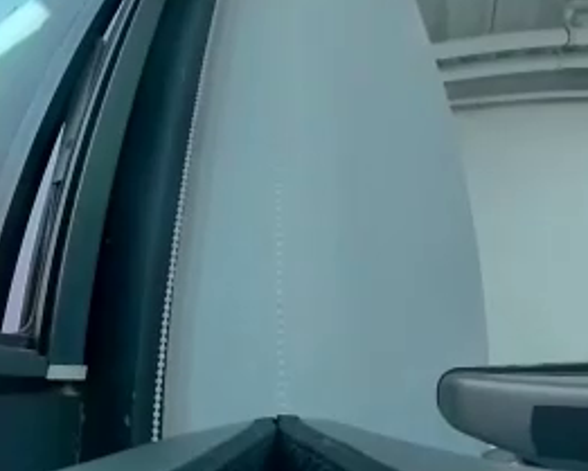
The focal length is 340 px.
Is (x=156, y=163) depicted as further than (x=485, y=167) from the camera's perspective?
No

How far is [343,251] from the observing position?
0.23 m

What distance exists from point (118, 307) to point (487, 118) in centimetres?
217.6

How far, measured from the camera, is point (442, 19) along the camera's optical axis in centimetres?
168.5

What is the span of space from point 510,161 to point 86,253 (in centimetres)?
204.1

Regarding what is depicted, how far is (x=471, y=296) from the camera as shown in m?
0.19

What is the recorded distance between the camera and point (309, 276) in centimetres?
23.1

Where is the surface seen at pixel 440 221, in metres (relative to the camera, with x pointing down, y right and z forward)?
(-0.009, 0.095, 0.214)

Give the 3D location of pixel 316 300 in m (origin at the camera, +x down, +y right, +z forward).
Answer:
(0.043, 0.015, 0.223)

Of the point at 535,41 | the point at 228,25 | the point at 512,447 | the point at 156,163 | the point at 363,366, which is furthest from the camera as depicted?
the point at 535,41

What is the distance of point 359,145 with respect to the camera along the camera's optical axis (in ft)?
0.83

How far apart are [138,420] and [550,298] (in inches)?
70.74

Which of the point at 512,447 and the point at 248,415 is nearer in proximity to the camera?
the point at 512,447

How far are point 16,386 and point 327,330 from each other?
20.7 cm

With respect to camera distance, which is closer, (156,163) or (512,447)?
(512,447)

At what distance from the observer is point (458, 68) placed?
1.63 m

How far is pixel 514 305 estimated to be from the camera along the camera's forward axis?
1.45m

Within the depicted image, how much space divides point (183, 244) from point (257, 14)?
278 millimetres

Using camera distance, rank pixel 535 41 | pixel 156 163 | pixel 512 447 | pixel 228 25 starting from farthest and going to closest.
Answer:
pixel 535 41, pixel 228 25, pixel 156 163, pixel 512 447

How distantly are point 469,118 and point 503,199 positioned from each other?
55.1 cm

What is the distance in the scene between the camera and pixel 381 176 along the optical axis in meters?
0.24

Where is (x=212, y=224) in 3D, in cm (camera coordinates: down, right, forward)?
(-1.0, -6.6, 27.2)

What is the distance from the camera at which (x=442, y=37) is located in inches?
70.83
